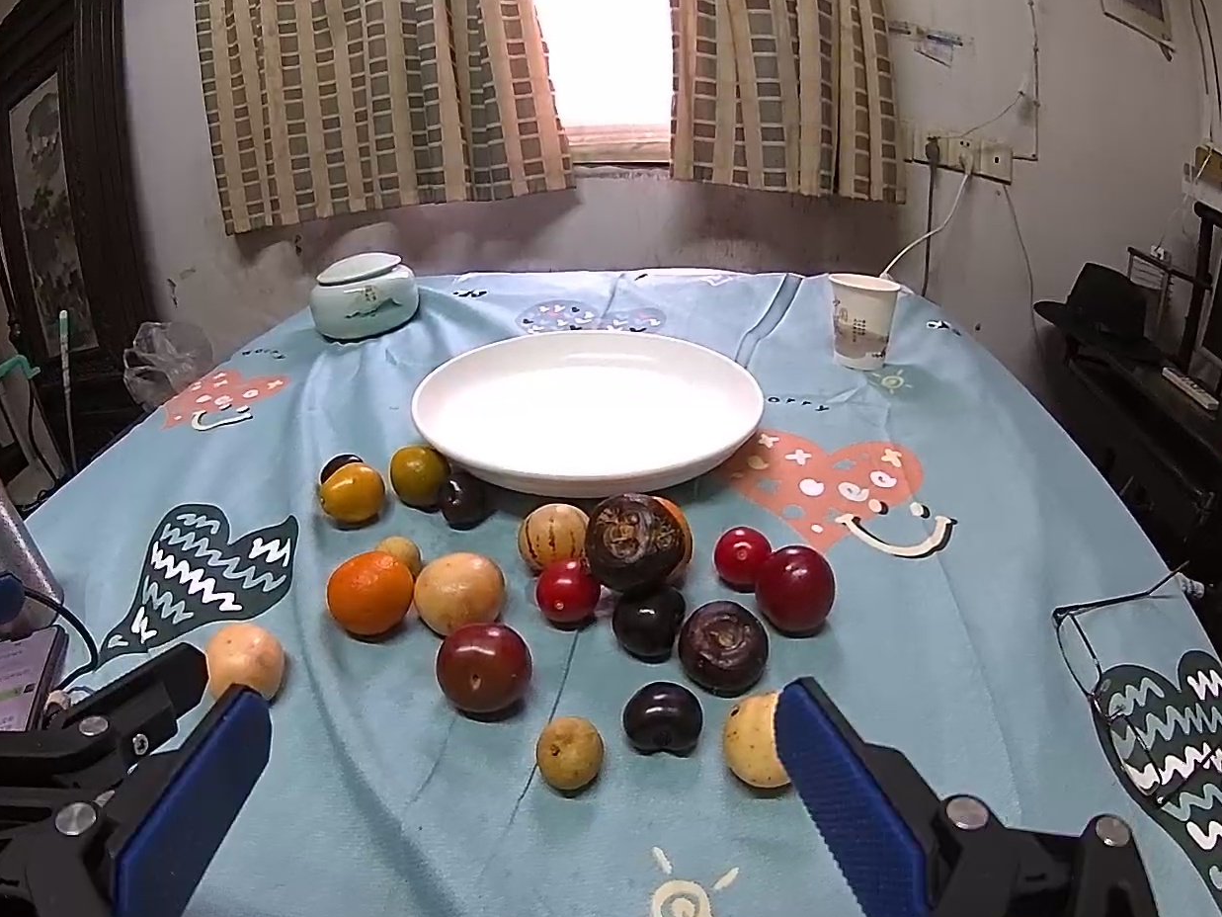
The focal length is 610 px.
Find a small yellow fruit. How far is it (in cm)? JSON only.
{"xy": [569, 755], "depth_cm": 21.1}
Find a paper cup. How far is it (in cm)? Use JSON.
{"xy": [862, 320], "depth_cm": 48.2}
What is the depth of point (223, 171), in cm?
120.0
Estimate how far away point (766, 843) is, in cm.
18.8
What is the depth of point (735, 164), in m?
0.97
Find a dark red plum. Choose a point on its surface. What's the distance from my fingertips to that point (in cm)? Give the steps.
Where the fingertips would meet: at (530, 680), depth: about 12.9 cm
Dark red plum: at (482, 669), depth: about 24.2 cm
Ahead = object depth - fingertip depth = 24.2 - 12.9 = 11.3 cm
Right of the fingertips: about -1.9 cm
Down from the fingertips: about 2.7 cm
Distance = sqrt(ahead^2 + right^2 + down^2) = sqrt(11.3^2 + (-1.9)^2 + 2.7^2) = 11.8 cm
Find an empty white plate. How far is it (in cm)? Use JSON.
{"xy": [589, 407], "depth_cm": 47.5}
